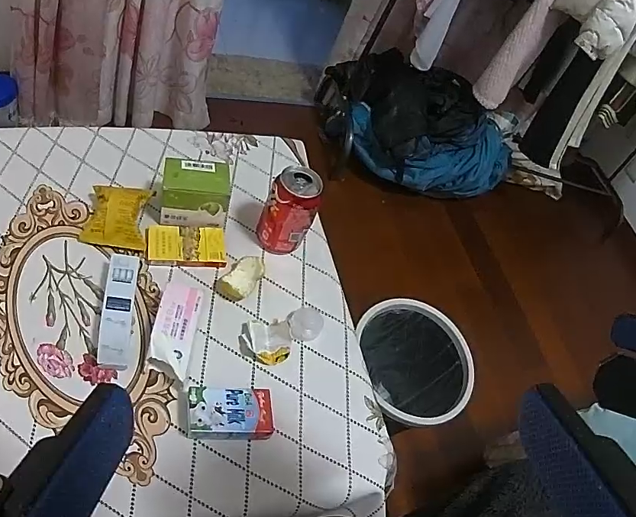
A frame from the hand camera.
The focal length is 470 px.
What depth does the camera see the surface at <48, 50> at?
94.1 cm

Under 300 cm from the camera, the surface at <447, 272>? Answer yes or no.
yes

Say the depth of the surface at <183, 354>.
46.6 cm

